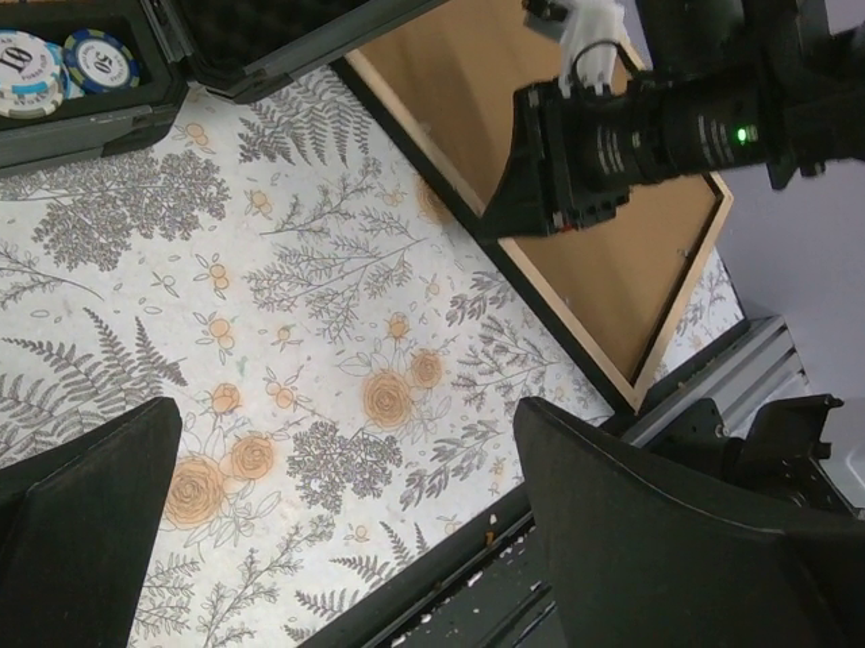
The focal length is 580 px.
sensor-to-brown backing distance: 49.1 cm
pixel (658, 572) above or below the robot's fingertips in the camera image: Below
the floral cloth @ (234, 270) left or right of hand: Left
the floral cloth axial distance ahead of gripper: 18.8 cm
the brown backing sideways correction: 8.9 cm to the right
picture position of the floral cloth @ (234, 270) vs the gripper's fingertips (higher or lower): Higher
